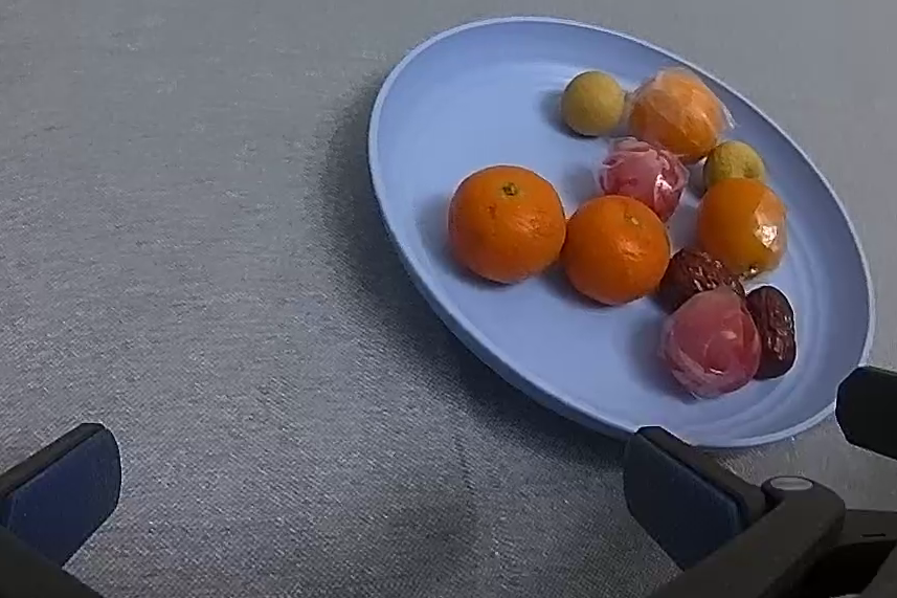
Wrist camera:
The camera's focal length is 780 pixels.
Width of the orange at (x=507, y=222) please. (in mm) 38 mm
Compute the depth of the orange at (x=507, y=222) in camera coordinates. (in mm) 236 mm
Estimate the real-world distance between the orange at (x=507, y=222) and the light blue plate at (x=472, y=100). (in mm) 85 mm
